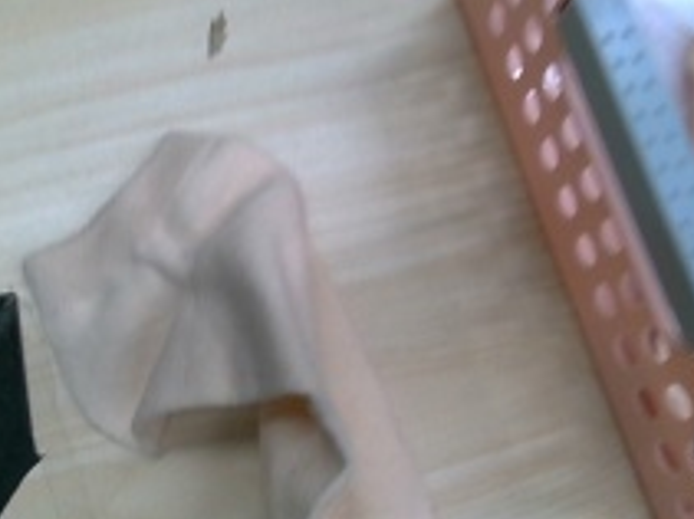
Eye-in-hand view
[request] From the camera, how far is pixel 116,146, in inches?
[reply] ~8.6 in
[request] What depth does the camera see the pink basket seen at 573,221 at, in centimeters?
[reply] ~20.8 cm
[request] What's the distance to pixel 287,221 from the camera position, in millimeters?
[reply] ~213 mm
